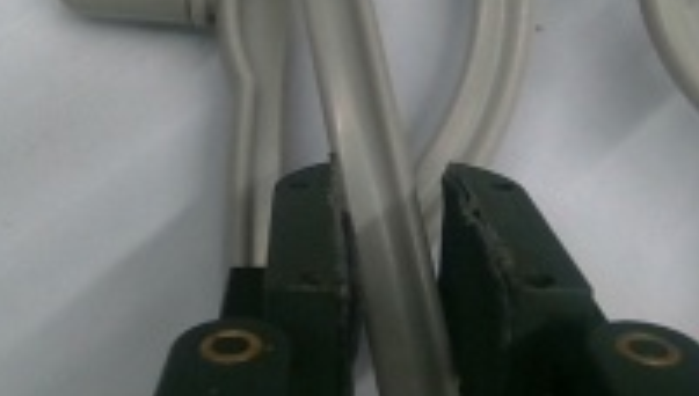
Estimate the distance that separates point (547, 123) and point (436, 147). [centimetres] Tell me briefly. Around 3.7 centimetres, point to point.
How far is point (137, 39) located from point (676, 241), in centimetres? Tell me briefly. Estimated: 10.3 centimetres.
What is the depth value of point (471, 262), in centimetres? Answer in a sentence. The camera is 8.6 centimetres from point (471, 262).
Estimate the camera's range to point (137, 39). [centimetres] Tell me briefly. 13.8 centimetres from the camera.
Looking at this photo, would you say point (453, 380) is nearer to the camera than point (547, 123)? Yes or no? Yes
